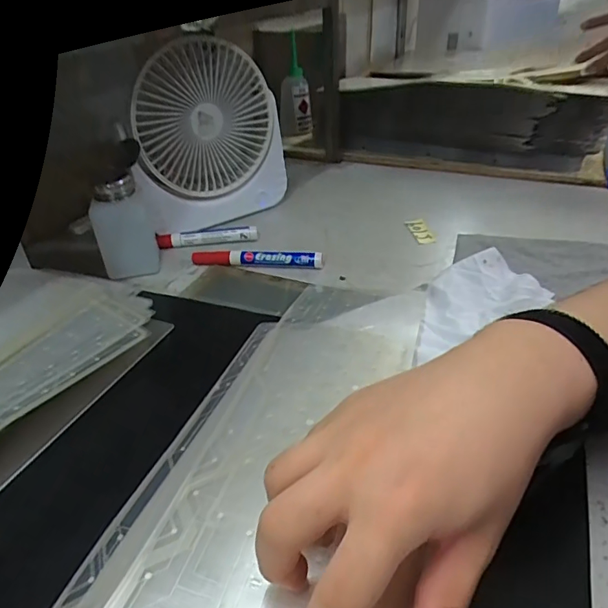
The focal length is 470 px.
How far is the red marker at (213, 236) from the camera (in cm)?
52.7
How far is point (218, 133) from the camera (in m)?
0.497
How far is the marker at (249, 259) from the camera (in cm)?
48.3
